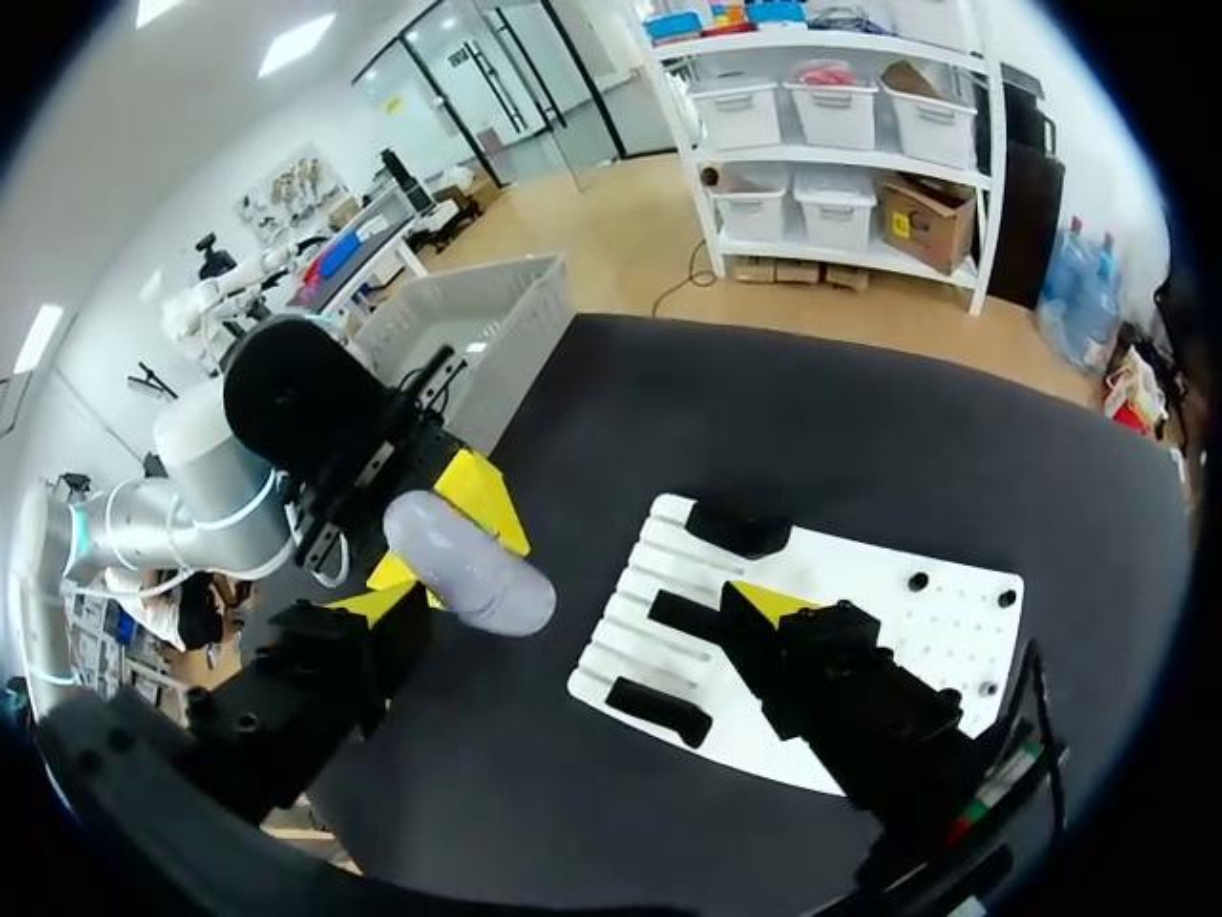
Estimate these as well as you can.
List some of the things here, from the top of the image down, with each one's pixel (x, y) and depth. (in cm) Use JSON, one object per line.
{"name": "cardboard box", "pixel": [484, 191], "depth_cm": 321.8}
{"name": "white storage bin", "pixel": [749, 201], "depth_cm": 120.0}
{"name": "white storage bin", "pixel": [837, 205], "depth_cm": 100.3}
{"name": "cardboard box", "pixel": [346, 209], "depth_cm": 282.6}
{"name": "white metal shelf", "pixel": [879, 255], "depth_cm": 106.8}
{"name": "cardboard box", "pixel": [745, 268], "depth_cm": 147.5}
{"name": "cardboard box", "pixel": [799, 272], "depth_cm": 134.0}
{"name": "cardboard box", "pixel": [846, 277], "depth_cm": 123.3}
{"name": "gray plastic crate", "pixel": [506, 319], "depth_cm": 36.7}

